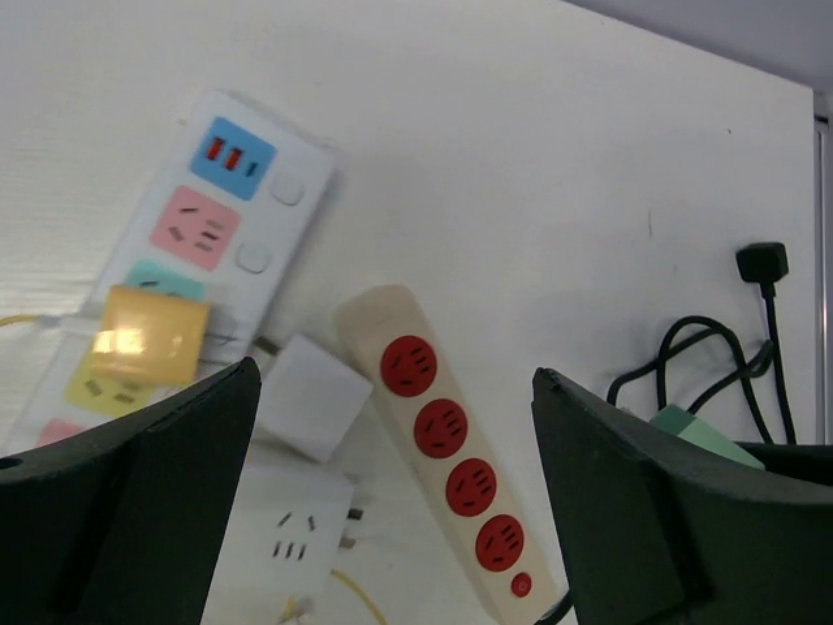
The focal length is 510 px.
On a slide of this picture viewed from its printed side, which way from the white adapter near [314, 396] is the yellow plug near [149, 339], left or right?
1) right
2) left
Answer: 2) left
If I put my fingers on the right side of the white power strip near [385, 332], from the camera's view, are they between the white power strip near [385, 332] and the yellow plug near [149, 339]?
1) yes
2) no
Answer: 2) no
